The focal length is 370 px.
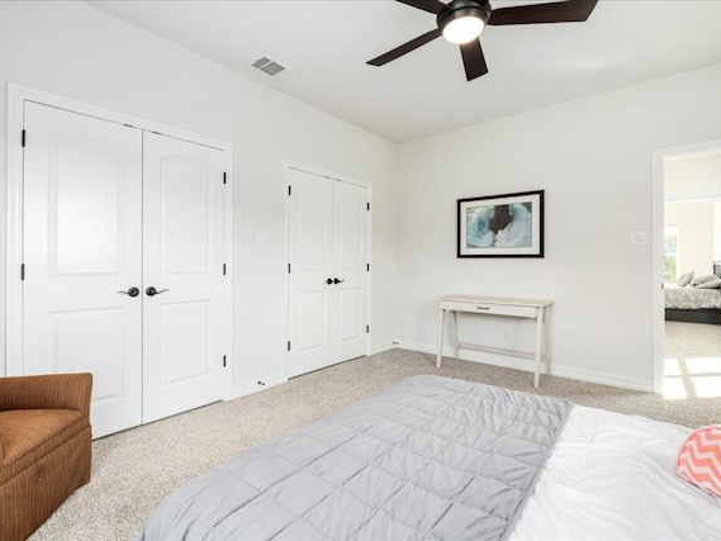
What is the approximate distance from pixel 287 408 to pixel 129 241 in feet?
5.56

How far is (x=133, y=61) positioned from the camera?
257cm

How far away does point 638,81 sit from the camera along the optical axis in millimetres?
3407

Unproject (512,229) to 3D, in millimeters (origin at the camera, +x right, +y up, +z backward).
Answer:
(1679, 448, -4164)

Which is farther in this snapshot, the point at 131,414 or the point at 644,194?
the point at 644,194

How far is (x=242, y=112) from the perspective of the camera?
326cm

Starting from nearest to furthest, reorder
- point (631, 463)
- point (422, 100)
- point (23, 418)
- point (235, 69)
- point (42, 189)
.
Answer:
1. point (631, 463)
2. point (23, 418)
3. point (42, 189)
4. point (235, 69)
5. point (422, 100)

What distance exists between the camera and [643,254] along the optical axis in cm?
344

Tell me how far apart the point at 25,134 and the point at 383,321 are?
12.7 ft

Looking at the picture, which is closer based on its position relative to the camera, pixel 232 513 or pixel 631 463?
pixel 232 513

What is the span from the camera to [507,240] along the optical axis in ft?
13.8

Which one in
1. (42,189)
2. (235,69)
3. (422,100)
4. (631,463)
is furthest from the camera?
(422,100)

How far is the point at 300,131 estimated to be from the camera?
378 centimetres

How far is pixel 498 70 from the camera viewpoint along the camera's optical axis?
316 centimetres

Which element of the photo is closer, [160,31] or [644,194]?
[160,31]

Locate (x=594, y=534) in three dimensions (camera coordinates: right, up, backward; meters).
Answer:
(0.48, -0.54, -0.78)

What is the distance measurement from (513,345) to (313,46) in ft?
11.5

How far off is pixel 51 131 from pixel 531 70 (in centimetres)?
355

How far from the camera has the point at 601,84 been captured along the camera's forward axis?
3.44 metres

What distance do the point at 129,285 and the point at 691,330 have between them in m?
7.91

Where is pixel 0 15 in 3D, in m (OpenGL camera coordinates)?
(-2.02, 1.43, -2.05)

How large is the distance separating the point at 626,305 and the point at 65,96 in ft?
15.4

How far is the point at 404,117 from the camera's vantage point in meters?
4.16
